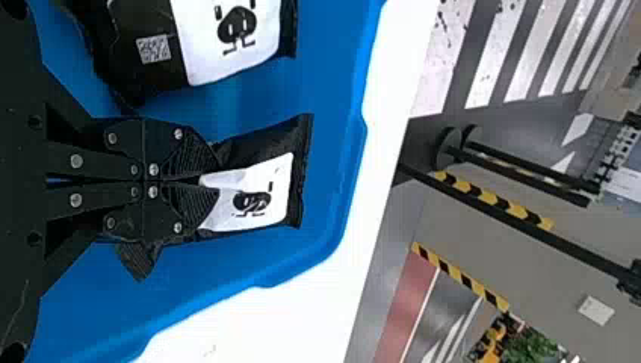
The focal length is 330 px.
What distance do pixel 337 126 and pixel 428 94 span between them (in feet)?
6.01

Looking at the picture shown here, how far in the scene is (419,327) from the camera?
4.00 m

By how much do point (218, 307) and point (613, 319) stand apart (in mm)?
2338

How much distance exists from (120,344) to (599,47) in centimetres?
586.0

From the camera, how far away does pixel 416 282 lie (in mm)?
3203

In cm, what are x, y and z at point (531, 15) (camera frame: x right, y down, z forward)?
(155.7, -121.9, 239.7)

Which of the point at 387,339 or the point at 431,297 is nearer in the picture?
the point at 387,339

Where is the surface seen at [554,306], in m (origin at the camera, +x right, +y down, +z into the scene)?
(1.434, 0.776, 1.992)

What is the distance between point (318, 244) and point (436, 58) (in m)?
1.80

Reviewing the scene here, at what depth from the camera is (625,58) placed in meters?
5.14

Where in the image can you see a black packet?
(253,197)

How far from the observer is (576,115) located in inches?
209.11

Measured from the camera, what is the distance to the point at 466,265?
7.812ft

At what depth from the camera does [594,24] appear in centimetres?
363.8

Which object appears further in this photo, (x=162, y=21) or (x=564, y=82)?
(x=564, y=82)

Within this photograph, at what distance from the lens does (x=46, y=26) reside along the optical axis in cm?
15.7

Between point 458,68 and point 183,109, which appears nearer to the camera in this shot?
point 183,109

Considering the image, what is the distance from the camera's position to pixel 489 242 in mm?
2221
